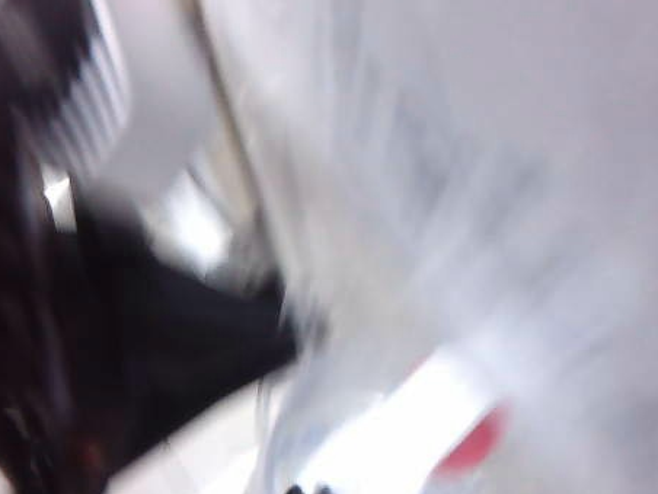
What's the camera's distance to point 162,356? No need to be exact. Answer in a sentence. It's about 16 centimetres away.
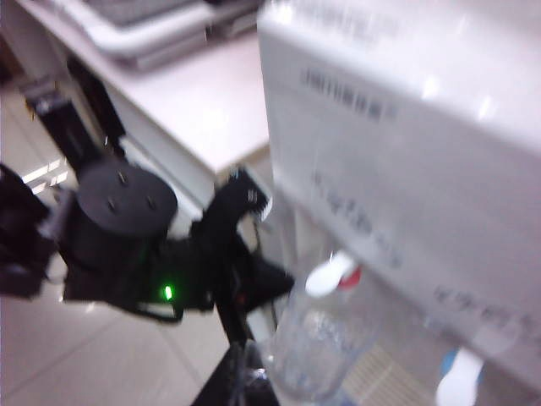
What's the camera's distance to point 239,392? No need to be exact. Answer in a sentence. It's about 8 centimetres away.
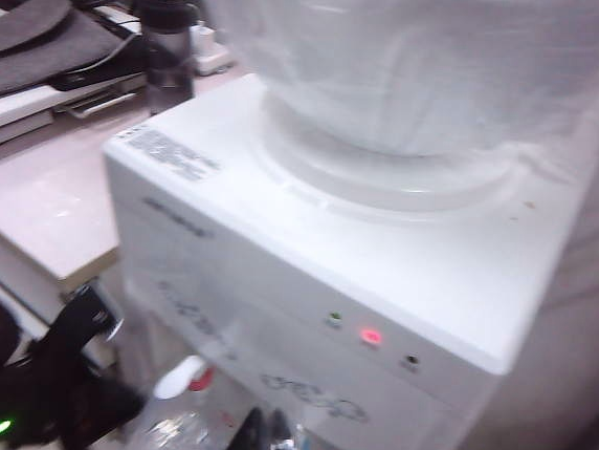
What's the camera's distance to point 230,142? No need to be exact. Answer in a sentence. It's about 35 centimetres away.
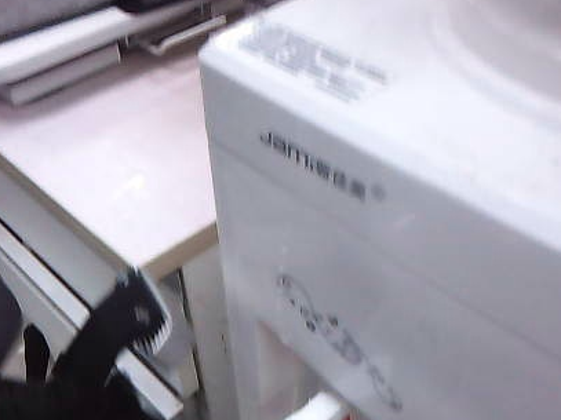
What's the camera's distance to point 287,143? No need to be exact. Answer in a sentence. It's about 26 centimetres away.
